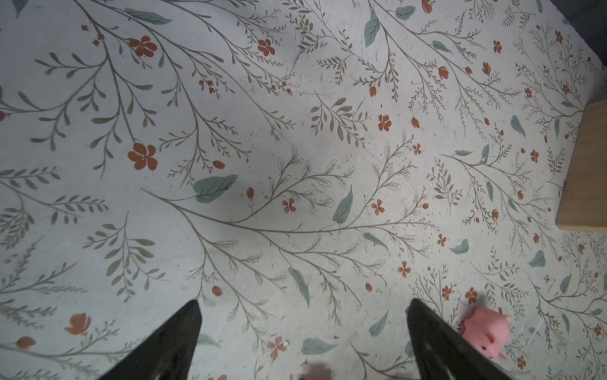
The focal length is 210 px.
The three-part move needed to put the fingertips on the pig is 18 cm right, 12 cm down and 6 cm forward.
